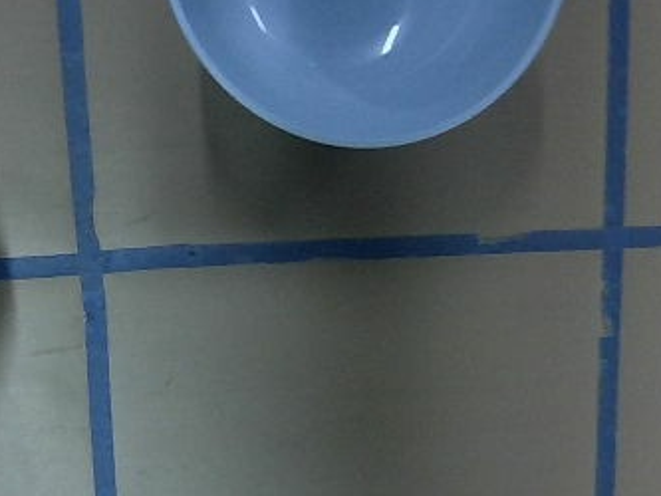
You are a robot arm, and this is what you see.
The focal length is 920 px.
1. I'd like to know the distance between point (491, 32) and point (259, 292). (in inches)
around 5.7 inches
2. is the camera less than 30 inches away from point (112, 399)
yes
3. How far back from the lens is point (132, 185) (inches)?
around 15.2 inches
